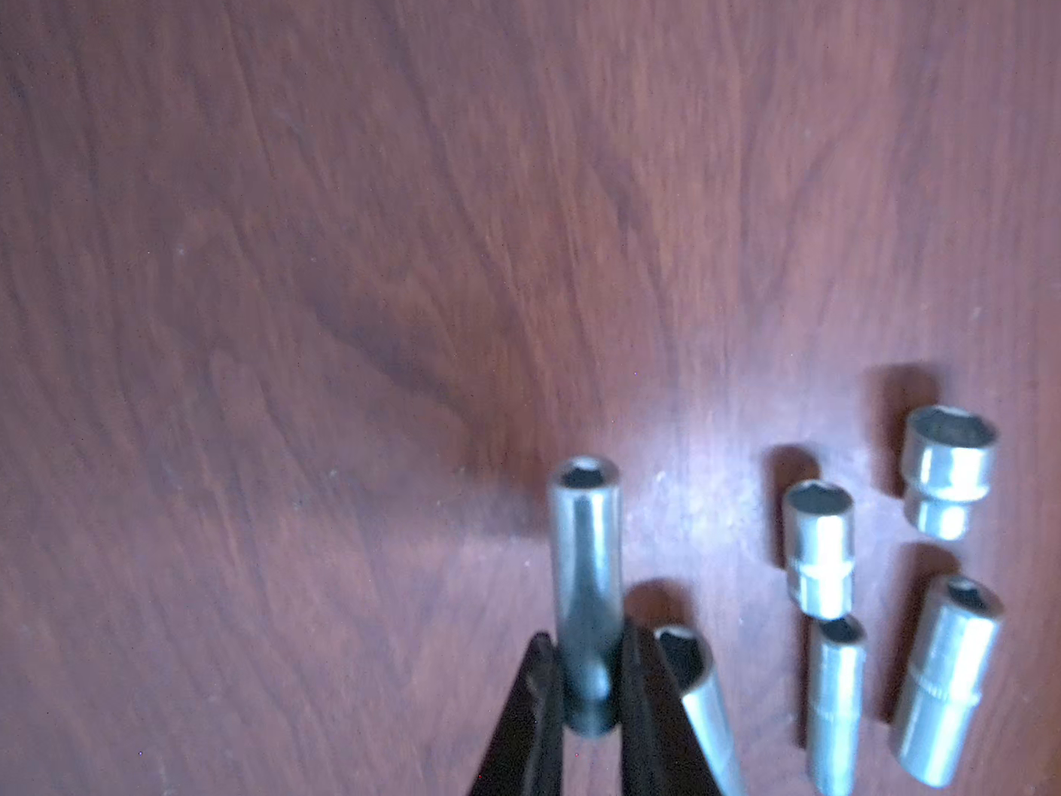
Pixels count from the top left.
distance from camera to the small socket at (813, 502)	11.0 centimetres
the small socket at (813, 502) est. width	1.4 centimetres
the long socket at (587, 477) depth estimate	8.2 centimetres
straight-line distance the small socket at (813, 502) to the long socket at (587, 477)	5.7 centimetres
